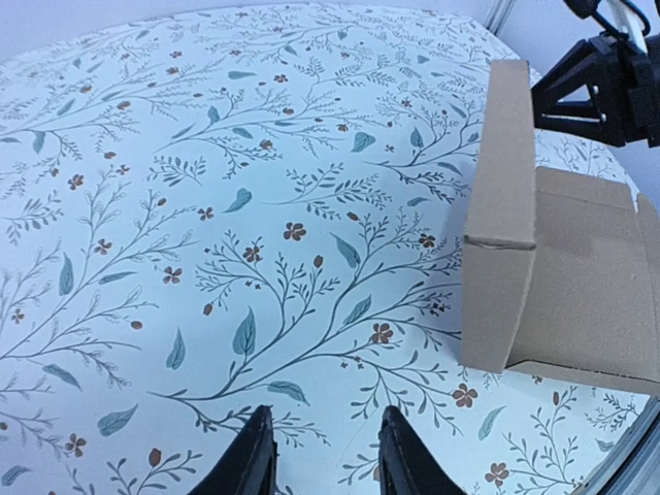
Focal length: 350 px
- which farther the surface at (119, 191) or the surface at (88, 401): surface at (119, 191)
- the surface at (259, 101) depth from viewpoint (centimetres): 33.1
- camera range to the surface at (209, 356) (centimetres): 20.1
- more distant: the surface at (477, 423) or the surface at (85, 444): surface at (477, 423)
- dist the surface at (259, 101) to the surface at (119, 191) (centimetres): 16.3
